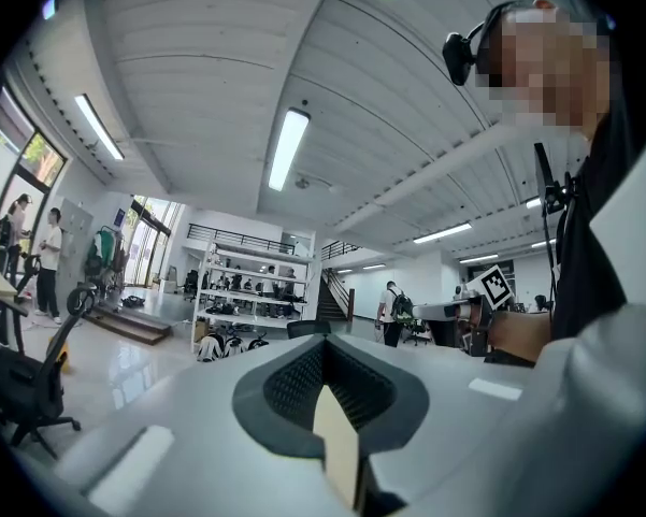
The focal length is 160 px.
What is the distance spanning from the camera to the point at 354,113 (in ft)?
4.109

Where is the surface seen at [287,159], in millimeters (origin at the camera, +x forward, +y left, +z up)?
(1527, 375, 1043)

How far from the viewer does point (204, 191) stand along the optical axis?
2749mm

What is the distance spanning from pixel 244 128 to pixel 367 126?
1370 mm

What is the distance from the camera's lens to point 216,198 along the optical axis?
2932mm

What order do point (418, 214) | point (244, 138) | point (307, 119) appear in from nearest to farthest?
point (307, 119), point (244, 138), point (418, 214)

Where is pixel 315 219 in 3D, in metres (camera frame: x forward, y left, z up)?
(3.757, 0.179, 0.916)

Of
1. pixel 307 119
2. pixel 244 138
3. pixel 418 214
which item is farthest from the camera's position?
pixel 418 214

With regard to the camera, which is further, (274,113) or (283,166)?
(283,166)

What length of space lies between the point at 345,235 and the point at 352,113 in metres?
3.028

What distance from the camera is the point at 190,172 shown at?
2141mm

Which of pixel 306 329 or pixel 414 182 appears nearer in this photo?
pixel 306 329

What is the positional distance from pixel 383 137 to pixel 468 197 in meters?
1.867

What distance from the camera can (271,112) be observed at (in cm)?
110.2

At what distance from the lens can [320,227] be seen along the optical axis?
3855 mm

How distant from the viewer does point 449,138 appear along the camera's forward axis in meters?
1.254

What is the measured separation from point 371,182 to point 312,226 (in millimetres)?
1862

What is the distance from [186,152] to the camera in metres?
1.690

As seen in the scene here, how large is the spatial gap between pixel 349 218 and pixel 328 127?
2091 mm

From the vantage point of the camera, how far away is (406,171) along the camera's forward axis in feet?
6.265

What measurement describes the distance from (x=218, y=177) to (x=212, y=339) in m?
2.589

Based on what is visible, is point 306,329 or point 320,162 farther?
point 320,162

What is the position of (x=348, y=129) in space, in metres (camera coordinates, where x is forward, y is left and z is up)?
(1.450, -0.277, 1.386)
